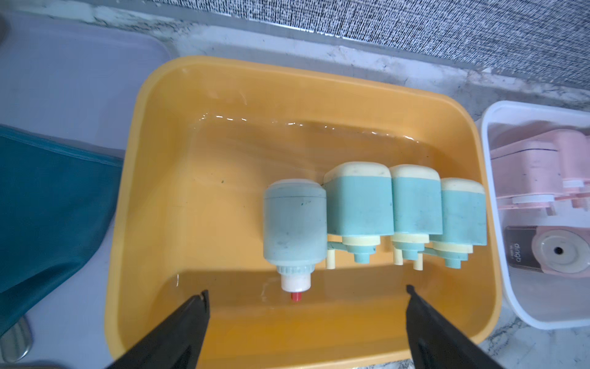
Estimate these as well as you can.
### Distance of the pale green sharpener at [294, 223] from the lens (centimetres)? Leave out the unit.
15.4

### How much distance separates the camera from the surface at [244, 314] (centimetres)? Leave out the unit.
21.8

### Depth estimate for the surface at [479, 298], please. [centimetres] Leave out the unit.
21.7

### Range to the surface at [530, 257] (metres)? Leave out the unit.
0.273

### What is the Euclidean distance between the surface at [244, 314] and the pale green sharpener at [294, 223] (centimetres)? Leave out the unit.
13.1

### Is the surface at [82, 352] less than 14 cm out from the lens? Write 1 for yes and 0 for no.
0

